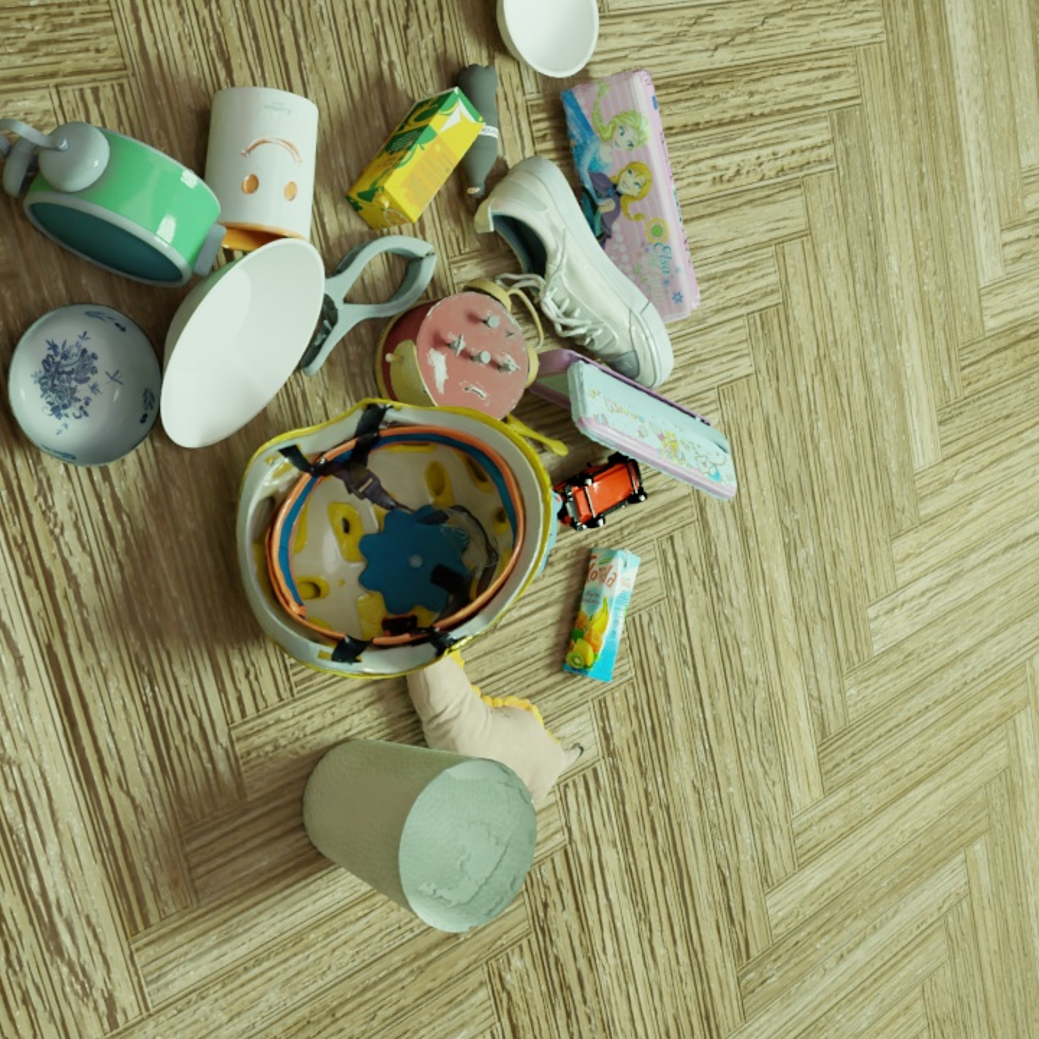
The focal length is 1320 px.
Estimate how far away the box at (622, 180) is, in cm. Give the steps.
Opposite edges: (612, 75), (666, 321)
Actual size ≈ 23.8 cm
Size in the image = √((666 − 612)² + (321 − 75)²) = 252 px
Depth = focal length × actual size ÷ size in the image = 1320 × 23.8 ÷ 252 = 124.7 cm
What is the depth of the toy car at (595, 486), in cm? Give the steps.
Opposite edges: (557, 517), (639, 470)
Actual size ≈ 8.9 cm
Size in the image = √((639 − 557)² + (517 − 470)²) = 95 px
Depth = focal length × actual size ÷ size in the image = 1320 × 8.9 ÷ 95 = 123.7 cm
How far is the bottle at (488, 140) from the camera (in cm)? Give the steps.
Opposite edges: (474, 64), (479, 201)
Actual size ≈ 11.9 cm
Size in the image = √((479 − 474)² + (201 − 64)²) = 137 px
Depth = focal length × actual size ÷ size in the image = 1320 × 11.9 ÷ 137 = 114.7 cm
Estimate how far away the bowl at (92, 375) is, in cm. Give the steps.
Opposite edges: (85, 304), (86, 466)
Actual size ≈ 11.5 cm
Size in the image = √((86 − 85)² + (466 − 304)²) = 162 px
Depth = focal length × actual size ÷ size in the image = 1320 × 11.5 ÷ 162 = 93.7 cm
